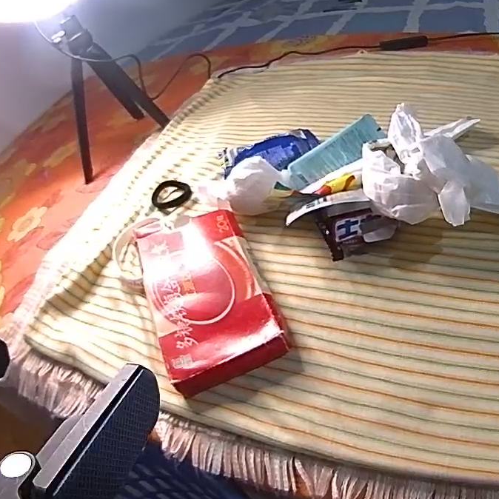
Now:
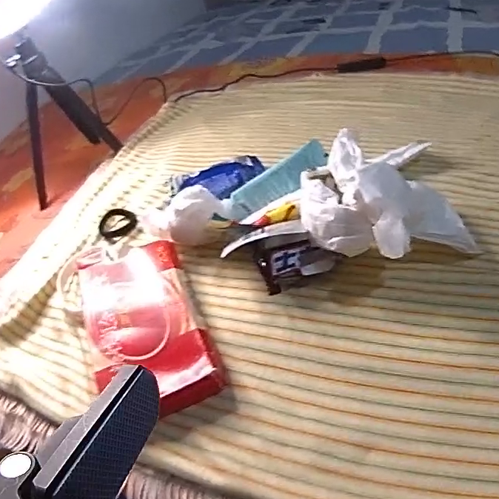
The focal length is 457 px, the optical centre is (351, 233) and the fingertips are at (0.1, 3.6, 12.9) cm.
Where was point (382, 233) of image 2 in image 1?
[446, 202]
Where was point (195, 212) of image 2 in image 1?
[256, 182]
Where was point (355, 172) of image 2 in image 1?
[418, 144]
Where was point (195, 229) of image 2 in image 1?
[256, 198]
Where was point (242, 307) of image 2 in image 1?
[305, 273]
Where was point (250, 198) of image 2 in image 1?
[307, 169]
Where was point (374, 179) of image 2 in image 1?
[438, 150]
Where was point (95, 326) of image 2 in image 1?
[158, 293]
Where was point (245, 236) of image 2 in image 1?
[307, 205]
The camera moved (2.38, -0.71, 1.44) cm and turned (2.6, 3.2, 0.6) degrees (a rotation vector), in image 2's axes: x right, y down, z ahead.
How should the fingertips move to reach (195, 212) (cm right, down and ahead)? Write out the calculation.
In image 1: (256, 182)
Lens distortion: too large to triangulate
Depth by eye ≈ 33.1 cm
Right of the camera ≈ -11.7 cm
Down from the camera ≈ -1.7 cm
Offset = (right, down, depth) − fingertips = (-11.7, -1.7, 33.1) − (0.1, 3.6, 12.9) = (-11.8, -5.3, 20.2) cm
Between the fingers? no
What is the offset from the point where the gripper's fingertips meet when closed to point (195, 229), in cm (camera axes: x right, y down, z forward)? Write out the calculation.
In image 1: (256, 198)
Lens distortion: too large to triangulate
Depth by eye ≈ 33.4 cm
Right of the camera ≈ -11.8 cm
Down from the camera ≈ -0.4 cm
Offset = (right, down, depth) − fingertips = (-11.8, -0.4, 33.4) − (0.1, 3.6, 12.9) = (-11.9, -4.0, 20.5) cm
Between the fingers? no
